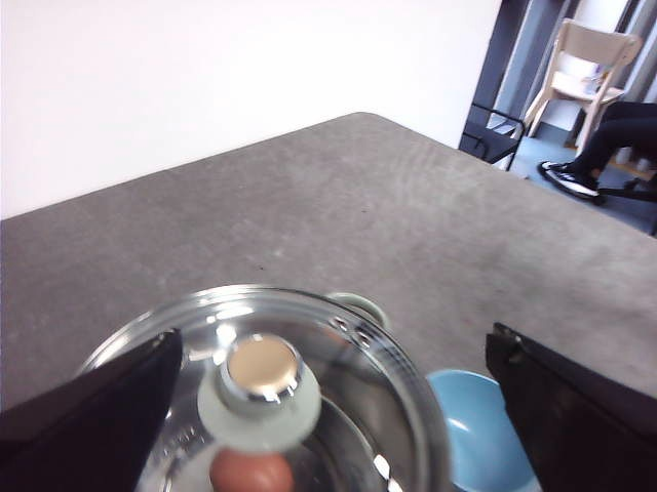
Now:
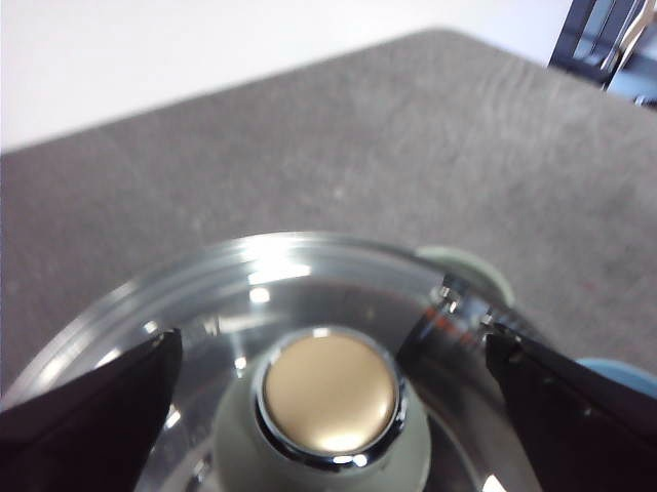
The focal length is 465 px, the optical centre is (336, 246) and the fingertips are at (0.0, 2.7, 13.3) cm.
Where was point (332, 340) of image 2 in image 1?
[264, 342]
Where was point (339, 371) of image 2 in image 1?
[267, 357]
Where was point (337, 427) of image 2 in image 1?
[265, 383]
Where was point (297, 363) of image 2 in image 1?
[245, 353]
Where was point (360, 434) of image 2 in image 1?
[277, 386]
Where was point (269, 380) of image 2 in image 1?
[230, 362]
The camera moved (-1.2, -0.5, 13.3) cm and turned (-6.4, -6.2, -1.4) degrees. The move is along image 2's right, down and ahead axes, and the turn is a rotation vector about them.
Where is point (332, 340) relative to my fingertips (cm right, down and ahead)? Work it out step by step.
In image 1: (264, 342)
Lens distortion: small
Corrected for the turn = (264, 342) rotated by (6.4, 6.2, 1.4) degrees = (314, 287)
Disparity in y = 287 - 340 = -53 px
Pixels from centre = 287 - 246 = 41 px
Depth = (focal length · move down - pixels from centre · move ahead) / disparity = (465 · (-0.5) - 41 · 13.3) / (-53) = (-232.5 - 545.3) / (-53) = -777.8 / (-53) = 14.7 cm
Right of the camera = (x - centre x) · depth / focal length = (332 - 336) · 14.7 / 465 = -0.1 cm
Down from the camera = (y - centre y) · depth / focal length = (340 - 246) · 14.7 / 465 = 3.0 cm
From the fingertips = (right, down, depth) - fingertips = (-0.1, 3.0, 14.7) - (0.0, 2.7, 13.3) = (-0.1, 0.3, 1.4) cm
Would the fingertips close on that exact spot? maybe
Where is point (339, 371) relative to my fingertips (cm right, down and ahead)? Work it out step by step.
In image 1: (267, 357)
Lens distortion: small
Corrected for the turn = (267, 357) rotated by (6.4, 6.2, 1.4) degrees = (317, 301)
Disparity in y = 301 - 371 = -70 px
Pixels from centre = 301 - 246 = 55 px
Depth = (focal length · move down - pixels from centre · move ahead) / disparity = (465 · (-0.5) - 55 · 13.3) / (-70) = (-232.5 - 731.5) / (-70) = -964 / (-70) = 13.8 cm
Right of the camera = (x - centre x) · depth / focal length = (339 - 336) · 13.8 / 465 = 0.1 cm
Down from the camera = (y - centre y) · depth / focal length = (371 - 246) · 13.8 / 465 = 3.7 cm
From the fingertips = (right, down, depth) - fingertips = (0.1, 3.7, 13.8) - (0.0, 2.7, 13.3) = (0.1, 1.0, 0.5) cm
Would the fingertips close on that exact spot? maybe
